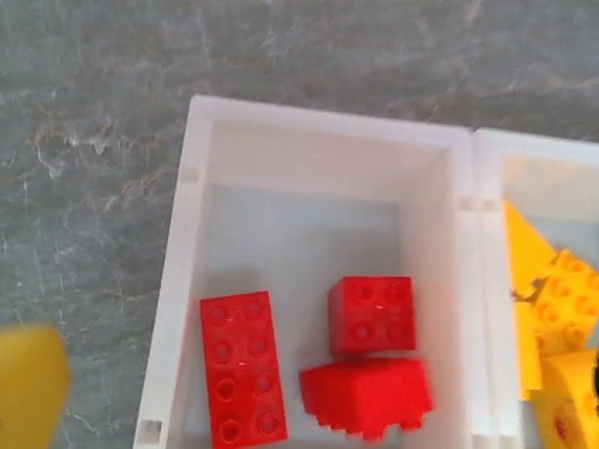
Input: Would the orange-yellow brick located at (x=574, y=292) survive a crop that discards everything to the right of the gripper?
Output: no
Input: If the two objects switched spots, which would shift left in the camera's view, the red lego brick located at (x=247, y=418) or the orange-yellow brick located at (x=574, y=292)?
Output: the orange-yellow brick
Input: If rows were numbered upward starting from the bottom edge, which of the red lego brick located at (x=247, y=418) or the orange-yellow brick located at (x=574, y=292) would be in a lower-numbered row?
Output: the red lego brick
